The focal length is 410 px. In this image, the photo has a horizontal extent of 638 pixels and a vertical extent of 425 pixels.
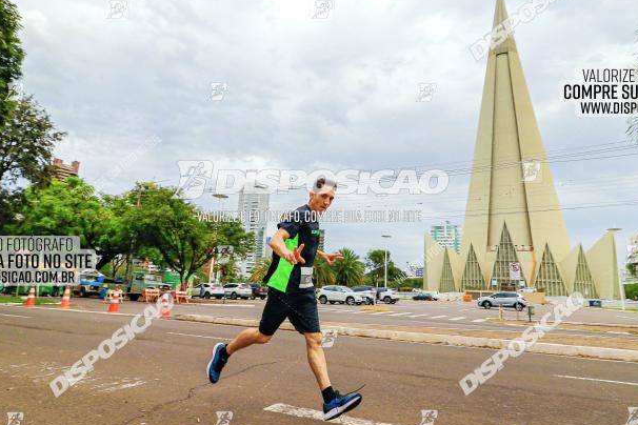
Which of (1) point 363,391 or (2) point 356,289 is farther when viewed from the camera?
(2) point 356,289

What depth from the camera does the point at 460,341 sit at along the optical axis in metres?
10.3

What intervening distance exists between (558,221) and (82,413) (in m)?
88.8

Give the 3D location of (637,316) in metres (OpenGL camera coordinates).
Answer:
(27.47, -8.91, -35.87)

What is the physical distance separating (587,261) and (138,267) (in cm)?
7716

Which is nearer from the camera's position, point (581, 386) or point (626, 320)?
point (581, 386)

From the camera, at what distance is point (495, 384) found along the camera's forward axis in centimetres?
568

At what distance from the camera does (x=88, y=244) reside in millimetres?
38069

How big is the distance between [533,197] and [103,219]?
242 ft

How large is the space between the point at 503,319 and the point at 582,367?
1827 centimetres

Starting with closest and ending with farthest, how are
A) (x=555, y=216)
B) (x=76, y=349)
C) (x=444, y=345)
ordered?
(x=76, y=349) < (x=444, y=345) < (x=555, y=216)

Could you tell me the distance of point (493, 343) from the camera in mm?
9999

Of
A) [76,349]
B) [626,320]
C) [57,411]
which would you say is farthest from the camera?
[626,320]

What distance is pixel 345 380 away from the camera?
5.66 meters

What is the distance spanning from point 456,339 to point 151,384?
7681 millimetres

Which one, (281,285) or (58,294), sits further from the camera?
(58,294)

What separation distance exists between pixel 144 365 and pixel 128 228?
3111 cm

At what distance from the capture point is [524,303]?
38.8 m

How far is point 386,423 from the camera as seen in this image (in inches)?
150

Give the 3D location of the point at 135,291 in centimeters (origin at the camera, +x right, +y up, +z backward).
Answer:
(-1546, -664, -3520)

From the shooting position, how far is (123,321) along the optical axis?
1338cm

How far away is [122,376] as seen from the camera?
541 centimetres

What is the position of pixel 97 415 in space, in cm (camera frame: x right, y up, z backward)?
(-201, -183, -383)
